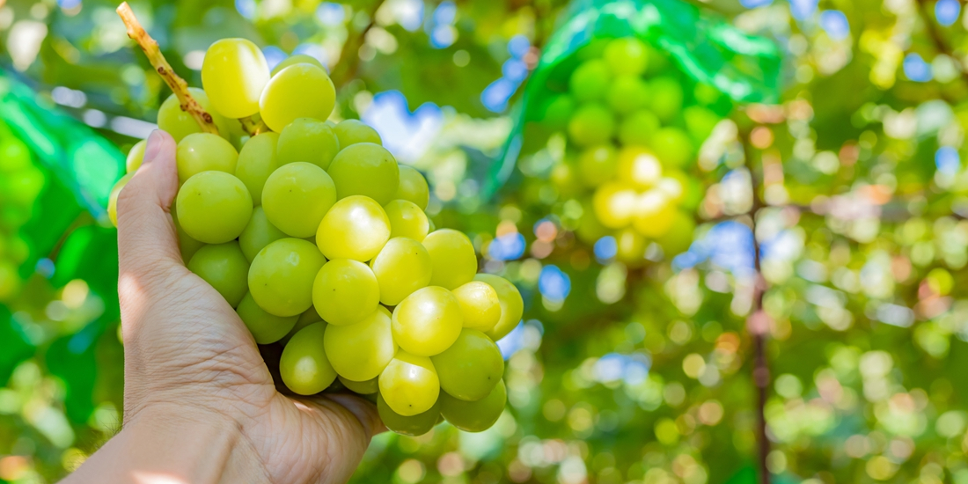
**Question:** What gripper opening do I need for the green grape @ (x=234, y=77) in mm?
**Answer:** Roughly 25 mm.

